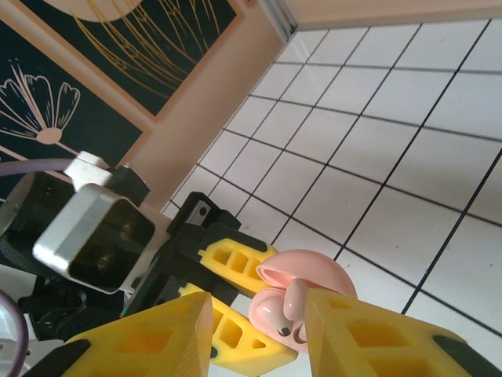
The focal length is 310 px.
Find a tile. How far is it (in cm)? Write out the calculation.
Location: (443, 166)
Edge pixels: (407, 151), (481, 177)
Span in pixels = √((481 - 407)² + (177 - 151)²) = 78 px
True span ≈ 9.2 cm
Depth = focal length · true span / span in pixels = 310 · 9.2 / 78 = 36.6 cm
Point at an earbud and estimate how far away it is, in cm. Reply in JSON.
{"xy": [271, 306], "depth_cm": 13.3}
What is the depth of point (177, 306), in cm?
7.9
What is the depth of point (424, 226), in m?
0.36
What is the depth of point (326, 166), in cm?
48.9
